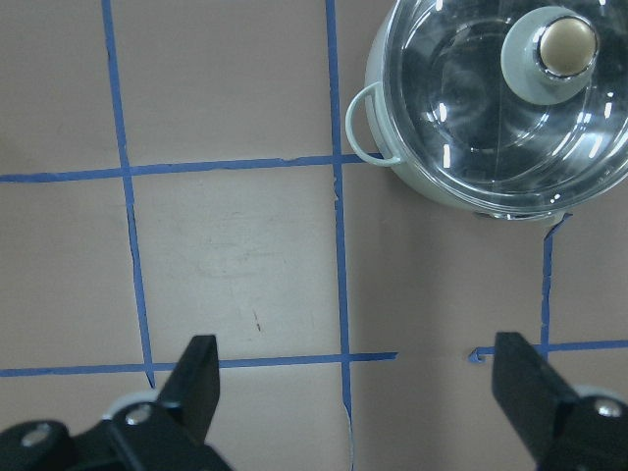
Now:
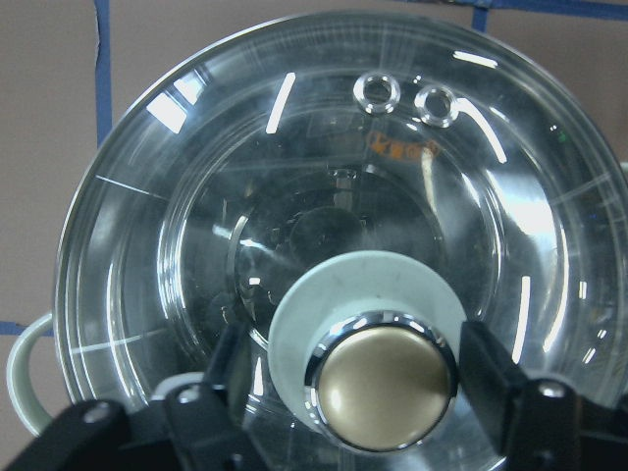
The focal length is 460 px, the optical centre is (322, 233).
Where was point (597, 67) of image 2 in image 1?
out of view
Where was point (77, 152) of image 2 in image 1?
[315, 43]
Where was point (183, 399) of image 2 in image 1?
on the gripper
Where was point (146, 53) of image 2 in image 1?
out of view
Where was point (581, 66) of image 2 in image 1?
out of view
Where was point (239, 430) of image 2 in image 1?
on the gripper
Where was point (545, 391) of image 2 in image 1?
on the gripper
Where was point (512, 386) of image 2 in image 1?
on the gripper
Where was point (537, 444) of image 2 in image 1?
on the gripper
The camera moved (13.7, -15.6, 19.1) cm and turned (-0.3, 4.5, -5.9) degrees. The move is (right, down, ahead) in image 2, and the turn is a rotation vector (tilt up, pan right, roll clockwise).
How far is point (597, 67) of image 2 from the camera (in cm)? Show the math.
In image 1: out of view, so can't triangulate
Depth by eye ≈ 30.7 cm
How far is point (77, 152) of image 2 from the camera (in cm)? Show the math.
In image 1: (315, 43)
Lens distortion: small
Corrected for the turn = (315, 43) rotated by (0.3, -4.5, 5.9) degrees = (299, 38)
Shift in x = 299 − 77 = 222 px
Pixels from centre = 299 − 322 = -23 px
Depth = (focal length × move right − pixels from centre × move ahead) / shift = (460 × 13.7 − (-23) × 19.1) / 222 = (6302 − (-439.3)) / 222 = 6741.3 / 222 = 30.4 cm
